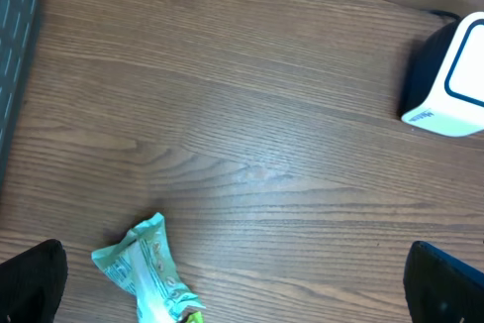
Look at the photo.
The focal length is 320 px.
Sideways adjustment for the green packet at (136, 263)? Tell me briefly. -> 92 mm to the left, roughly.
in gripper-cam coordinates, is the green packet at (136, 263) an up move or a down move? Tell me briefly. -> Needs to go down.
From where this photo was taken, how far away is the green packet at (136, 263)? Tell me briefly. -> Maybe 313 mm.
